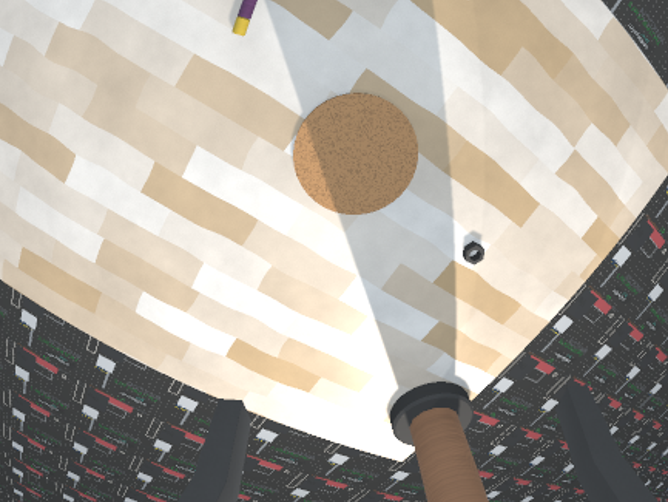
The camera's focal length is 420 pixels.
So how far away from us is the nut at x=477, y=255 in this picture, in centimetres?
Around 33.7 cm.

How far from the camera would you say the coaster at x=355, y=153 is, in centimetres?
Around 29.3 cm.

delta depth the surface at x=523, y=403 vs the surface at x=457, y=34, in centimetres?
Around 115.0 cm.

Which has more distance from the camera: the surface at x=139, y=369 or the surface at x=293, y=200?
The surface at x=139, y=369.

How far off is the surface at x=599, y=291 from whoever took this picture, in centimetres?
Around 118.7 cm.

I'm trying to figure out if the surface at x=420, y=99 or the surface at x=116, y=457 is closer to the camera. Which?
The surface at x=420, y=99.

